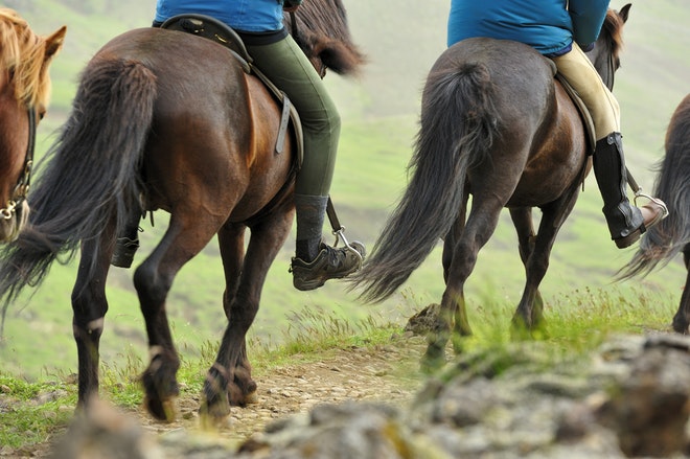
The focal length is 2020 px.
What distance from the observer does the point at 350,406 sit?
5285 mm

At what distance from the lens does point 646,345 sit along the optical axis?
598cm

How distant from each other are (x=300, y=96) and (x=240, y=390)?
7.13ft

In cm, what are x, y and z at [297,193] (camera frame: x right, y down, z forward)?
(-28, -21, 1207)

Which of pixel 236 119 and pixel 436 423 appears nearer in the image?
pixel 436 423

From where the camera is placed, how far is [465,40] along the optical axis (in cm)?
1412

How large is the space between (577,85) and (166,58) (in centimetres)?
523

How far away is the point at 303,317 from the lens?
17.8 m

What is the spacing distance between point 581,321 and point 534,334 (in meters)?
7.44

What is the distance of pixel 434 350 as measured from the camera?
13.0 m

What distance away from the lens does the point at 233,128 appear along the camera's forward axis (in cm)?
1006

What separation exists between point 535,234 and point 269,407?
5631mm

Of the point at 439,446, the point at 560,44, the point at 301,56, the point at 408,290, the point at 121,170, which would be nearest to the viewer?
the point at 439,446

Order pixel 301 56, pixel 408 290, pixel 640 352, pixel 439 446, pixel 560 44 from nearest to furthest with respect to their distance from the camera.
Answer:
pixel 439 446 < pixel 640 352 < pixel 301 56 < pixel 560 44 < pixel 408 290

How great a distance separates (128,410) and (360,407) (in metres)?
7.37

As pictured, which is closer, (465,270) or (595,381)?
(595,381)

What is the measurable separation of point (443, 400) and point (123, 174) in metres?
4.18

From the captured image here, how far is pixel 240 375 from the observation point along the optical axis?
12820mm

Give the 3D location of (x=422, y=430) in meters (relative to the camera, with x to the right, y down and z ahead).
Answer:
(0.20, 0.52, 5.18)

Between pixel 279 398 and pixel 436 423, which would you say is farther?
pixel 279 398

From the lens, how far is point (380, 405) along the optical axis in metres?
5.71

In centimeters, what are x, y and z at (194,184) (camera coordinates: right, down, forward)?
(-73, -22, 979)

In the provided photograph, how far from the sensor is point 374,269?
44.2ft
